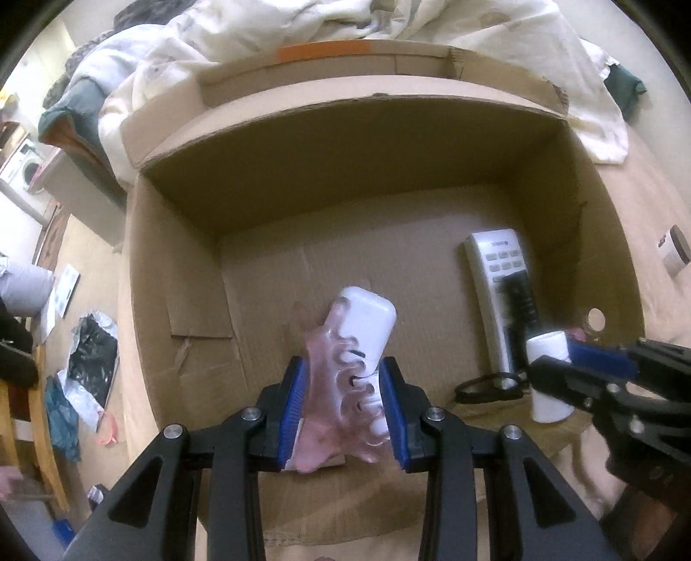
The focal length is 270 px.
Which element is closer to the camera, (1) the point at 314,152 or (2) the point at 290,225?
(1) the point at 314,152

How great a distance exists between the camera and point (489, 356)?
0.18 meters

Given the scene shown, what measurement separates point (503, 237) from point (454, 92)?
4.70 inches

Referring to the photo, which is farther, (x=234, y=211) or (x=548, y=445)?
(x=234, y=211)

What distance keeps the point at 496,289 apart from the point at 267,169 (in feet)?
0.57

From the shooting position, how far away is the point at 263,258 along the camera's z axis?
0.19m

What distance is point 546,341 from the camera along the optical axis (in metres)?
0.11

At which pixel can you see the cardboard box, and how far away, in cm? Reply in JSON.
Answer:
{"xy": [173, 268], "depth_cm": 11.9}

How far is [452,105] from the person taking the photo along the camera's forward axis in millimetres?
110

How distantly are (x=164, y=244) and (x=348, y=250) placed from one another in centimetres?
12.6

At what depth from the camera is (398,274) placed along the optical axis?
0.634 feet

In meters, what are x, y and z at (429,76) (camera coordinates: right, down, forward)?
(0.103, -0.257, 0.225)

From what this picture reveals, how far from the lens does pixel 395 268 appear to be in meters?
0.19

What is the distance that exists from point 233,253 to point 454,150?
18.0 centimetres

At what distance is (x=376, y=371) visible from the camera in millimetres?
162

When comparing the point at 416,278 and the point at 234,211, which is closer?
the point at 234,211

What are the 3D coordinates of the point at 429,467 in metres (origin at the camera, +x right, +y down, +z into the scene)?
(0.025, 0.051, 0.063)

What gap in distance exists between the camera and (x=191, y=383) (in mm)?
110
